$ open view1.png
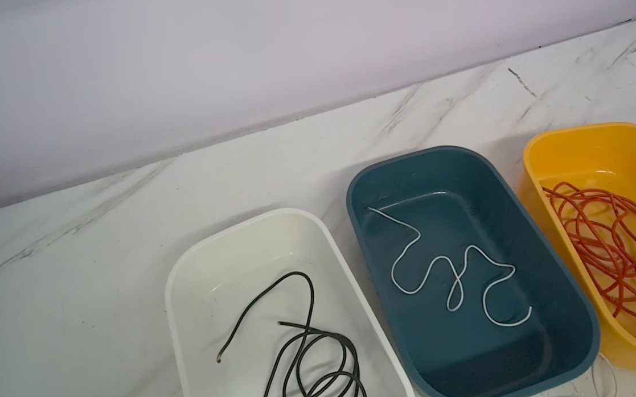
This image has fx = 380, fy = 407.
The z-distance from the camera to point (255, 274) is 423mm.
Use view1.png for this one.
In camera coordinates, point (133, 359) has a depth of 388mm.
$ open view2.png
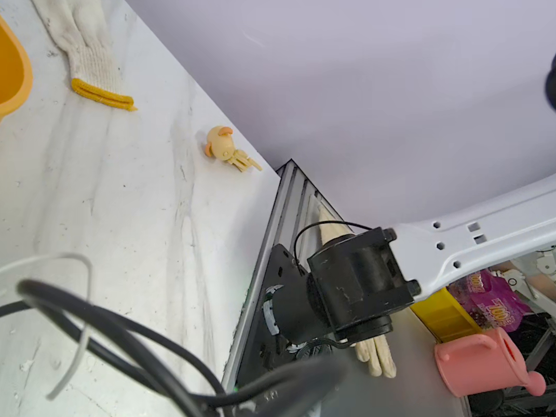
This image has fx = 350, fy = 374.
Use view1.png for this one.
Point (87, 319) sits 420mm from the camera.
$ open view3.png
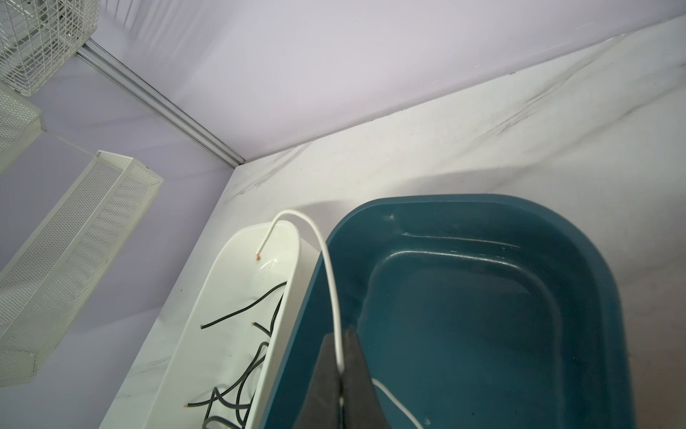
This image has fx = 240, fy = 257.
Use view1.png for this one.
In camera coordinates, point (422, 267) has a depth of 412mm.
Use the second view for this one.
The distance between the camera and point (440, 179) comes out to 630mm.
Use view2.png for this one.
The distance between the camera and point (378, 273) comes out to 311mm.
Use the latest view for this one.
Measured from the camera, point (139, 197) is 421mm away.
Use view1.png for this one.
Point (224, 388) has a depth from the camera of 357mm.
